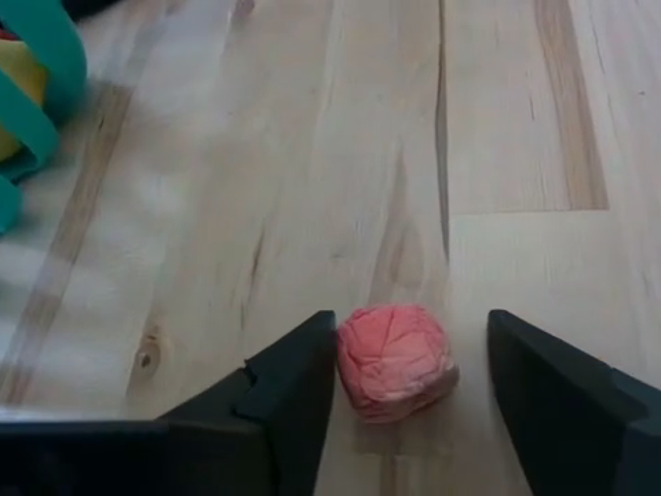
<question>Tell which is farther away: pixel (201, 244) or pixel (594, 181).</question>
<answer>Pixel (201, 244) is the more distant one.</answer>
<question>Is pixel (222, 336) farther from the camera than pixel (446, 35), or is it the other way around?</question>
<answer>Pixel (446, 35) lies farther out.</answer>
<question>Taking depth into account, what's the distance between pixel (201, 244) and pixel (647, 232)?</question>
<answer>13 centimeters</answer>
